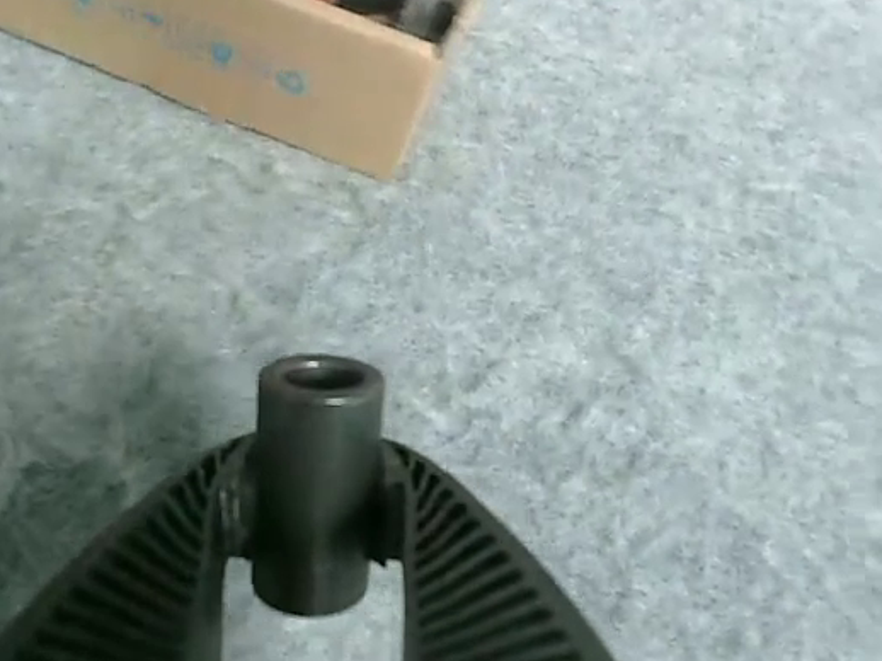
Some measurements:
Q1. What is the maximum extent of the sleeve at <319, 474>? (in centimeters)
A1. 3.9 centimeters.

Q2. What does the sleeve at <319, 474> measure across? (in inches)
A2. 0.7 inches.

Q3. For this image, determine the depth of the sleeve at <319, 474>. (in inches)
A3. 4.3 inches.

